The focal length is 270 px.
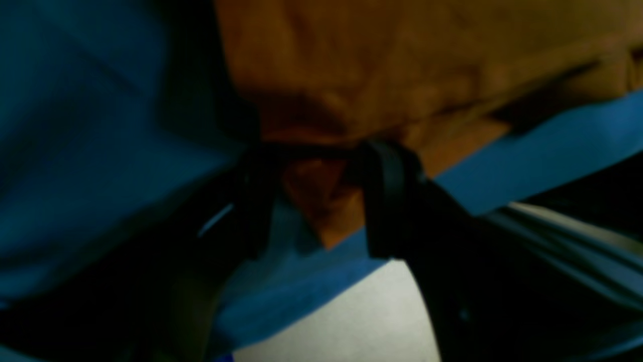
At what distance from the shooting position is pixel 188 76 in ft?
0.338

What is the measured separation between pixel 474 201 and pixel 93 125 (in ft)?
0.611

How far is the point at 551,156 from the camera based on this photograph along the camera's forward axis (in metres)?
0.167

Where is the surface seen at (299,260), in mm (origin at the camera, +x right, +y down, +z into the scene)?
(-14, 39, 140)

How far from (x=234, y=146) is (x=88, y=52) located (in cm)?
5.7

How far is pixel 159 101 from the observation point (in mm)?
103

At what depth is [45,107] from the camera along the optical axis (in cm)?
9.4

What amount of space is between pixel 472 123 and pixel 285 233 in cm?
10.7

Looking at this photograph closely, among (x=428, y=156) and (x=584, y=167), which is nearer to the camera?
(x=428, y=156)

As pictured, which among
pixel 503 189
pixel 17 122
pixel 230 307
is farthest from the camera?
pixel 503 189

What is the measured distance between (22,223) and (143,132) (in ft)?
0.187

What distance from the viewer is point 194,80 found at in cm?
10.4

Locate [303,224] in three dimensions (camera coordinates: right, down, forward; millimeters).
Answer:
(-11, 20, 134)

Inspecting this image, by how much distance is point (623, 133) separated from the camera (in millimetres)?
179

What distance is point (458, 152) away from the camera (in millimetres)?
135

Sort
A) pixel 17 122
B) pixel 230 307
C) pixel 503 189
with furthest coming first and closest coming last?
pixel 503 189 → pixel 230 307 → pixel 17 122

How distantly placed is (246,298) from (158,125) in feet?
0.299

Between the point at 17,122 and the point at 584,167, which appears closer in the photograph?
the point at 17,122

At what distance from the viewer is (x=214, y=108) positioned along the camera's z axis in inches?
4.27

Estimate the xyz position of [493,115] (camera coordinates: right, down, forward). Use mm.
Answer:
(83, -34, 137)

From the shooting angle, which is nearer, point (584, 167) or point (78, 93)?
point (78, 93)

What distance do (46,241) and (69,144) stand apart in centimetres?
4.1

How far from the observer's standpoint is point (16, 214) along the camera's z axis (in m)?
0.100
